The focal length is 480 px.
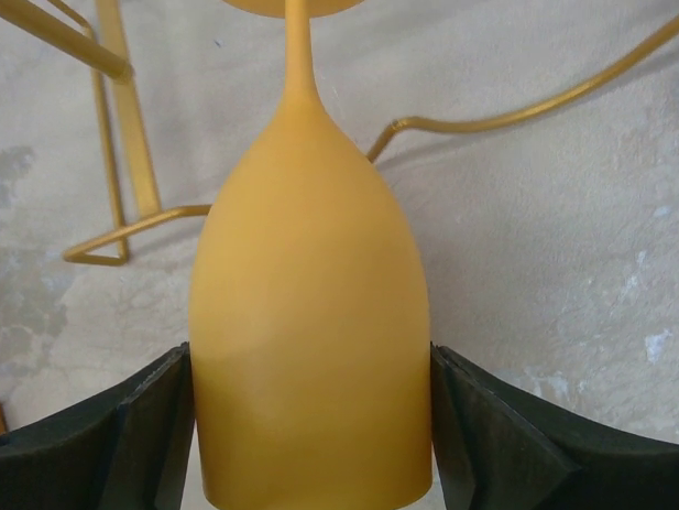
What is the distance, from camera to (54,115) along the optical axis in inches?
11.39

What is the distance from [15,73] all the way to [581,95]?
0.332m

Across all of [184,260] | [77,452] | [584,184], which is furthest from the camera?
[184,260]

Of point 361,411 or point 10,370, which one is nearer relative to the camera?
point 361,411

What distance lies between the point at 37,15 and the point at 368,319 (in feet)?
0.549

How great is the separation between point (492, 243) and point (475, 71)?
0.078 m

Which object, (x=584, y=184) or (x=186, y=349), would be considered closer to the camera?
(x=186, y=349)

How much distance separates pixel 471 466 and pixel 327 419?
0.034 metres

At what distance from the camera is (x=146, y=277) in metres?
0.257

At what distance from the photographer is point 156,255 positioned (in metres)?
0.256

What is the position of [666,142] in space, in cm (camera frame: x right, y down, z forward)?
(12.9, -4.4, 19.3)

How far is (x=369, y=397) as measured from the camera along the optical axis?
4.11 inches

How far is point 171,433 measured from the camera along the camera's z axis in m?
0.083

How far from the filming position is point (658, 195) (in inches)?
7.54

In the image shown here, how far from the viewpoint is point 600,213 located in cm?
19.7

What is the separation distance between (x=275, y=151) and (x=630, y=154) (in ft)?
0.507

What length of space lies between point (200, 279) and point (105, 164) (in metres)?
0.198

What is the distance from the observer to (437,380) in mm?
109

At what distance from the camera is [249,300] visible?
10.4 centimetres

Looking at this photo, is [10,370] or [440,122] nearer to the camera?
[440,122]

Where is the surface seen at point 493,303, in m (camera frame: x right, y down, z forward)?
(0.065, 0.021, 0.205)

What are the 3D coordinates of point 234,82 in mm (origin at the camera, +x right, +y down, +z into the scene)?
(-56, -92, 254)

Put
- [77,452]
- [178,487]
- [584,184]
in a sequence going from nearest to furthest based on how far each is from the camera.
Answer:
[77,452] → [178,487] → [584,184]
